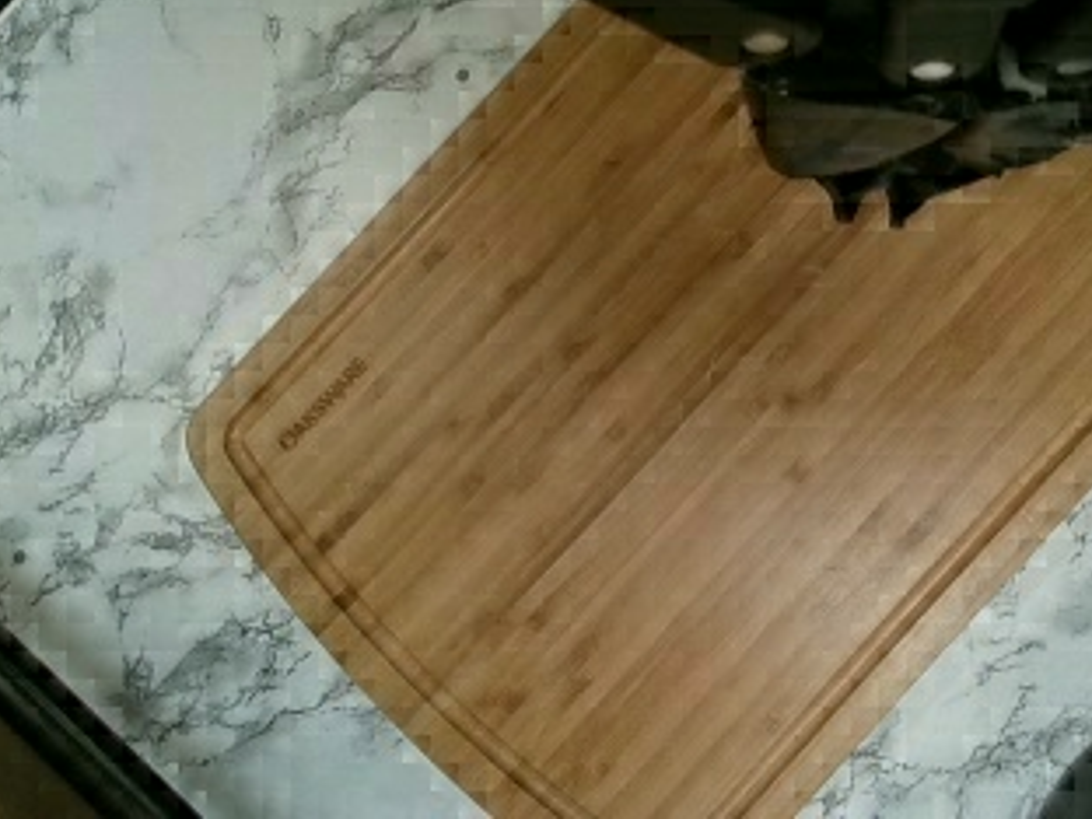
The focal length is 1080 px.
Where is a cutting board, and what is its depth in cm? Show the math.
Location: (715, 435)
Endpoints: (448, 144), (967, 614)
Size in the image = √((967 − 448)² + (614 − 144)²) = 700 px
Physical size ≈ 29.0 cm
Distance = focal length × physical size ÷ size in the image = 1080 × 29.0 ÷ 700 = 44.7 cm
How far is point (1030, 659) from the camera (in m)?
0.434
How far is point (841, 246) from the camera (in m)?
0.444
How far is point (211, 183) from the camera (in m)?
0.482
